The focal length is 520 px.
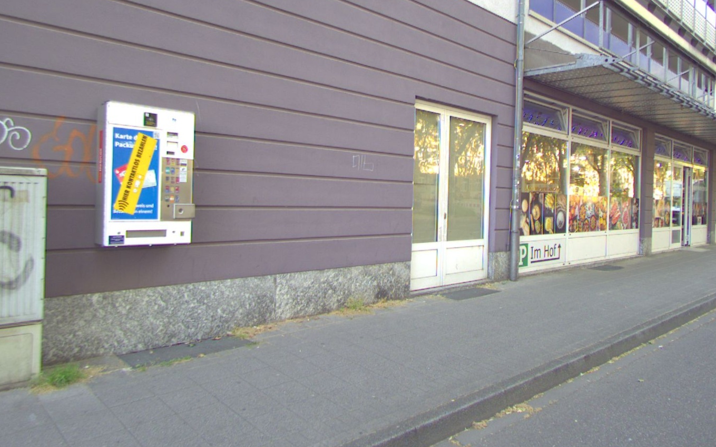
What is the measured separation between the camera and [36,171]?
134 inches

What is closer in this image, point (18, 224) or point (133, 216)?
point (18, 224)

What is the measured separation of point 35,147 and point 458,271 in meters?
5.46

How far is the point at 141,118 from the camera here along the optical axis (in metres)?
3.90

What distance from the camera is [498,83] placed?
7764mm

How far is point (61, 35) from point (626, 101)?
10.5m

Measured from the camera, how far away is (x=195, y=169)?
4481mm

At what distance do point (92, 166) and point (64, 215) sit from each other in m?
0.40

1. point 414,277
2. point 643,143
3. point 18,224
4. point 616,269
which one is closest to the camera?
point 18,224

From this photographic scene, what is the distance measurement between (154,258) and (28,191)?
114 cm

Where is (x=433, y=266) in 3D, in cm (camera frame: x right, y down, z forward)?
(102, 55, 709)

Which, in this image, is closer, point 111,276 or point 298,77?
point 111,276

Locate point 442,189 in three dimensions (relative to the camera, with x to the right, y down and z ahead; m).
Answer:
(1.16, -0.46, 7.17)

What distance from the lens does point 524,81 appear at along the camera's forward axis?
812cm

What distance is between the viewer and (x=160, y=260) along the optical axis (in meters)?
4.34

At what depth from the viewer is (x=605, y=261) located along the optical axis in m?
10.9

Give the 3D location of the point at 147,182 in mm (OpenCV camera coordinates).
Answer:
(-1600, -303, 3958)

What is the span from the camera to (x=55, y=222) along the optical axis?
12.4 ft

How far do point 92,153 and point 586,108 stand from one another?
932 cm

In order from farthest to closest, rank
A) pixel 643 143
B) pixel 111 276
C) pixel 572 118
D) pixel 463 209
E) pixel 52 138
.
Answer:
pixel 643 143
pixel 572 118
pixel 463 209
pixel 111 276
pixel 52 138

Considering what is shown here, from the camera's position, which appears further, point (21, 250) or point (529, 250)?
point (529, 250)

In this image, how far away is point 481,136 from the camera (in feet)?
25.8

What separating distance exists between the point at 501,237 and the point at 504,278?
617mm
